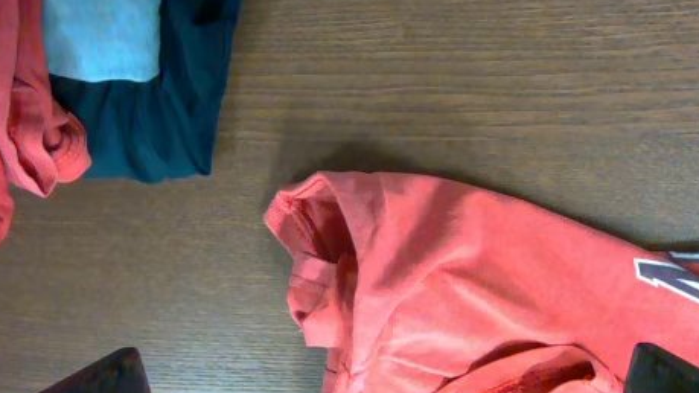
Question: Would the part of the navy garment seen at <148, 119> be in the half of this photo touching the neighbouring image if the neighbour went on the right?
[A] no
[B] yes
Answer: A

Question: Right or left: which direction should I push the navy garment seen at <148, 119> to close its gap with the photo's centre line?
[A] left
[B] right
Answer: B

